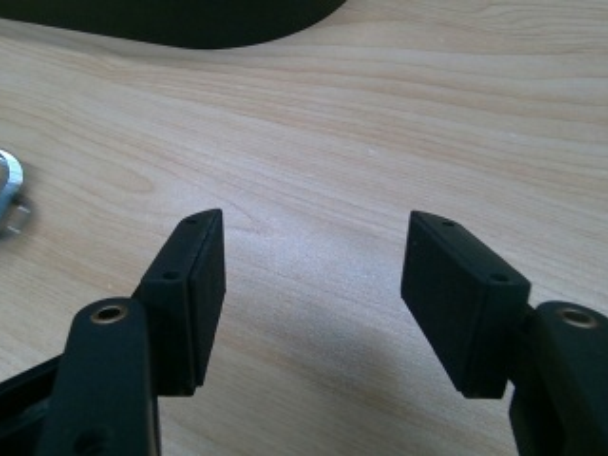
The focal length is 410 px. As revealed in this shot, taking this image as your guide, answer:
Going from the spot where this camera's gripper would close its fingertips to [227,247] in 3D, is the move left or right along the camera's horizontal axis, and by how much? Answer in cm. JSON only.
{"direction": "left", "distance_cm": 2.9}

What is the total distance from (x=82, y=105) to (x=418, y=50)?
156 mm

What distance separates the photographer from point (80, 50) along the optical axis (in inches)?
7.97

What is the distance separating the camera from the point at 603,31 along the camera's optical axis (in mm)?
194

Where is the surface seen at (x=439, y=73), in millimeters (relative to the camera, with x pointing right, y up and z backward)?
(59, 68, -184)

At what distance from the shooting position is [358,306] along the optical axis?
0.13 meters

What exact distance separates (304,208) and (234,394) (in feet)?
0.22

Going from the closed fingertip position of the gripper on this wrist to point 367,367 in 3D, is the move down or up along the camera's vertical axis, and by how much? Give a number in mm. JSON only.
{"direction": "down", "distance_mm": 34}

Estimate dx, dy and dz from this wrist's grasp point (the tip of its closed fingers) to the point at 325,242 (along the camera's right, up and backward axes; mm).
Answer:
(5, 2, -29)

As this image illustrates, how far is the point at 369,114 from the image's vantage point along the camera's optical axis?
0.566 ft

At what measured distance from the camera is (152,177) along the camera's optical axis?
159 millimetres

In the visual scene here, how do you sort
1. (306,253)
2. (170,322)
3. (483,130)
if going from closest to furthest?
1. (170,322)
2. (306,253)
3. (483,130)

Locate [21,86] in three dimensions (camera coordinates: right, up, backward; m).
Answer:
(-0.136, 0.068, -0.190)

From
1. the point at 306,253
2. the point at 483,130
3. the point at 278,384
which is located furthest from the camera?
the point at 483,130

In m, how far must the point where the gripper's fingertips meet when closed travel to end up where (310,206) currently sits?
0.04

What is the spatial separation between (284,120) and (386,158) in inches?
1.79

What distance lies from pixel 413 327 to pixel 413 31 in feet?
0.48

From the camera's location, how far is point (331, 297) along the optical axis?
5.18 inches

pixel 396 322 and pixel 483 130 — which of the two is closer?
pixel 396 322

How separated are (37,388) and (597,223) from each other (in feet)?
0.54

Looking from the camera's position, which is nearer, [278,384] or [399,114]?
[278,384]

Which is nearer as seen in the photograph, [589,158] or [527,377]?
[527,377]

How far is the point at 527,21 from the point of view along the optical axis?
0.656 feet

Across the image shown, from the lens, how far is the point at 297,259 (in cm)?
13.9

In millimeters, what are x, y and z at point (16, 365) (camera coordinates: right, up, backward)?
(-89, -43, -122)

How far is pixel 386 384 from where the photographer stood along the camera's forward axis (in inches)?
4.63
